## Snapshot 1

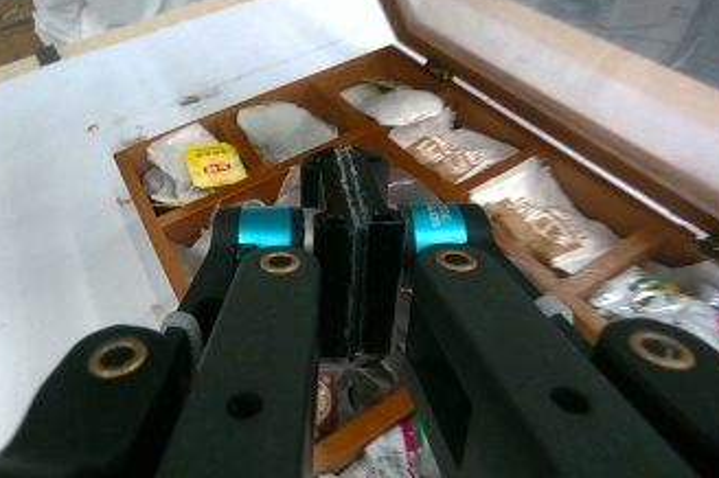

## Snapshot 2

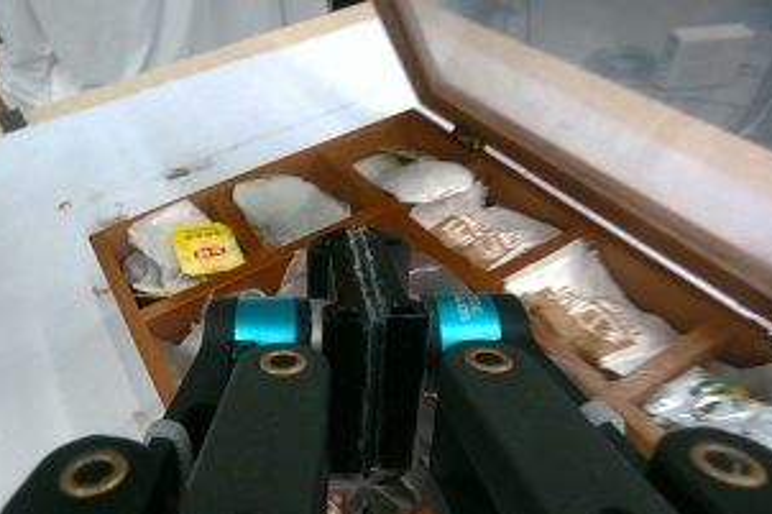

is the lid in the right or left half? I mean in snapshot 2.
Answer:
Right
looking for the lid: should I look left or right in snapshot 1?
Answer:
Right
